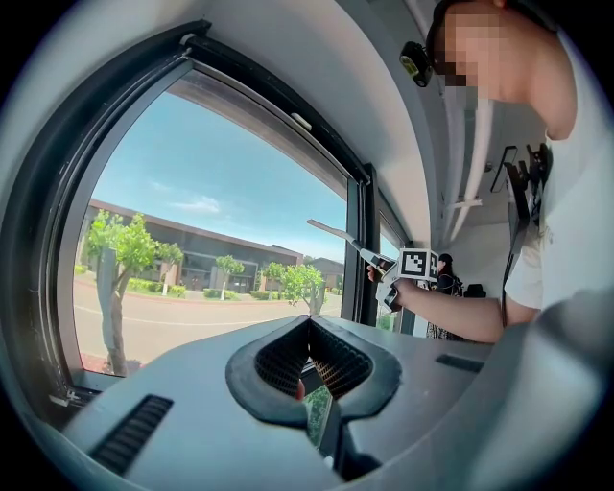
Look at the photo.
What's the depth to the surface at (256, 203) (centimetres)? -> 36.3 centimetres
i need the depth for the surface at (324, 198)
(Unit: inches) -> 22.4 inches
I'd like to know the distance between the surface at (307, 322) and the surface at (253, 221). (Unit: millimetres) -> 316 millimetres
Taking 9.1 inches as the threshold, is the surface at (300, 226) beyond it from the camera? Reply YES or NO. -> YES
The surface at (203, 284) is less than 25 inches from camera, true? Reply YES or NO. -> YES
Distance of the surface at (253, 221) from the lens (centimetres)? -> 35.7 centimetres
